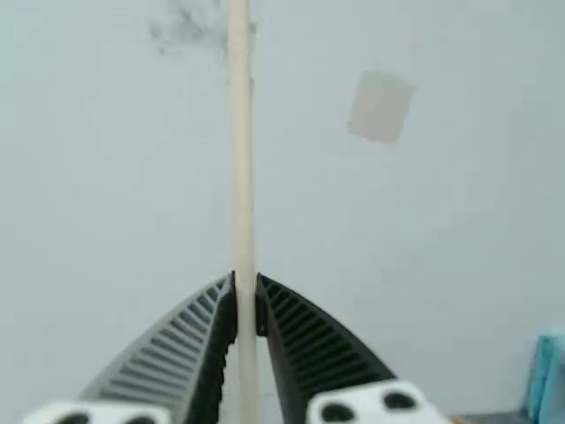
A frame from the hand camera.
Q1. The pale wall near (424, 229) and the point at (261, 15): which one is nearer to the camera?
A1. The point at (261, 15).

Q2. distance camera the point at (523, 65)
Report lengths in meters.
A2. Around 0.390 m.

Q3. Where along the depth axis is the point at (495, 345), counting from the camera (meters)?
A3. Around 0.511 m.

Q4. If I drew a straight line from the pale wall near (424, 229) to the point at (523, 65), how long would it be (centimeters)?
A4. Around 18.5 cm.

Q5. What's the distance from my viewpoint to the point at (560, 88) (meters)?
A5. Around 0.406 m.

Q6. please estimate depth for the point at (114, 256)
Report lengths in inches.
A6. Around 14.8 in.

